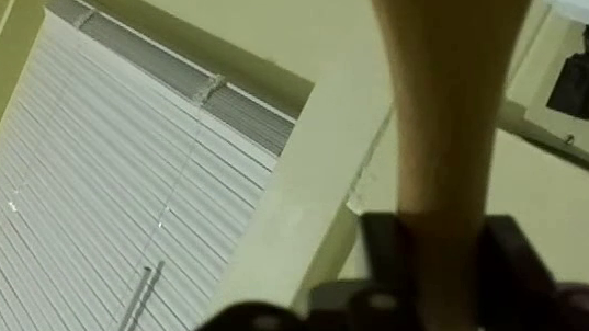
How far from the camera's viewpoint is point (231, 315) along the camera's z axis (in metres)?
0.120

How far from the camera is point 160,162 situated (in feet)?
3.122

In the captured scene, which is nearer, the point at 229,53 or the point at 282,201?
the point at 282,201

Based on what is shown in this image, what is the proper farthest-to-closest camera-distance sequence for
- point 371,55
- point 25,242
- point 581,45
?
1. point 25,242
2. point 371,55
3. point 581,45

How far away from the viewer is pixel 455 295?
0.530 feet

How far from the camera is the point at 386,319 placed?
121 mm

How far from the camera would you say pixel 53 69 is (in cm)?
125.1

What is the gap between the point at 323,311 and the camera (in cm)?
13.0

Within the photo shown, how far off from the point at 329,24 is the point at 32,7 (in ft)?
2.298

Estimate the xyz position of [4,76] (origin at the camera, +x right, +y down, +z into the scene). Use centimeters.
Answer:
(-49.3, -15.2, 136.9)

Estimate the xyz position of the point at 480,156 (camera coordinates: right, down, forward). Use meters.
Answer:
(0.034, -0.002, 0.149)

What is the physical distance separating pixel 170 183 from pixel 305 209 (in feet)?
1.160

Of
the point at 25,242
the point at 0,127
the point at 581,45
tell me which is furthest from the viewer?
the point at 0,127

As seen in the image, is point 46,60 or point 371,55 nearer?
point 371,55

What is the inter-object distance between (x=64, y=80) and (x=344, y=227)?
29.52 inches

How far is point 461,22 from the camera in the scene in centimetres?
13.5

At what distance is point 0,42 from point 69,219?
421 millimetres

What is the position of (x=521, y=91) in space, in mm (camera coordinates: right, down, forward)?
(145, -47, 518)

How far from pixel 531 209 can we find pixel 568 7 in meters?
0.118

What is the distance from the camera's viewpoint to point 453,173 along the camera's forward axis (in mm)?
149

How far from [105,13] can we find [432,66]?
107.8cm

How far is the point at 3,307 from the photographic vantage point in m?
1.183
